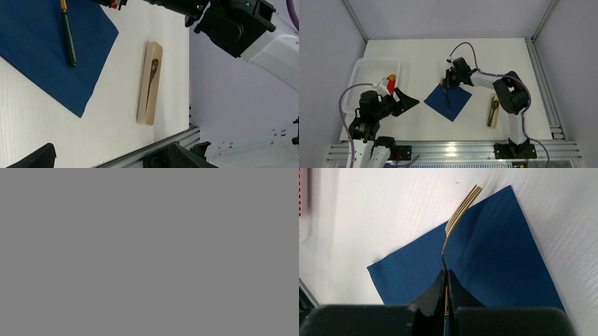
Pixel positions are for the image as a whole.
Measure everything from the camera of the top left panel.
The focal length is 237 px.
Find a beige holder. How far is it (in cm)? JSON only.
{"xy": [150, 81], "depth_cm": 57.2}
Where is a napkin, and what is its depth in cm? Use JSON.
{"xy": [68, 82], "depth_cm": 38.2}
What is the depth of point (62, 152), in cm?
38.3
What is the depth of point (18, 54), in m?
0.311
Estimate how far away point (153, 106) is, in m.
0.589
